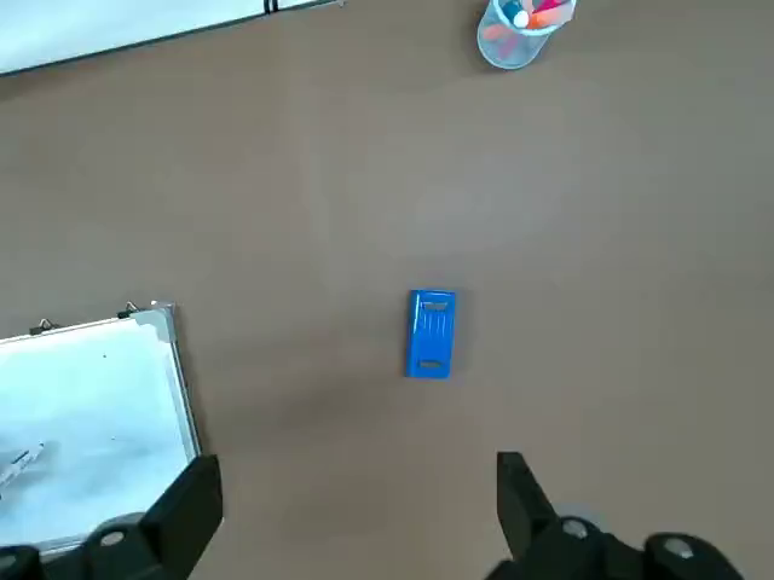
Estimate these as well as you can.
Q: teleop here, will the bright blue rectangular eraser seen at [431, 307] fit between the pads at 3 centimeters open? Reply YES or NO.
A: NO.
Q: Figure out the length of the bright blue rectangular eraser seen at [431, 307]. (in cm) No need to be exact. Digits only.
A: 11
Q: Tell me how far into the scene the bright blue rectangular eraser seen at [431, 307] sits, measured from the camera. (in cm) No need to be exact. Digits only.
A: 56
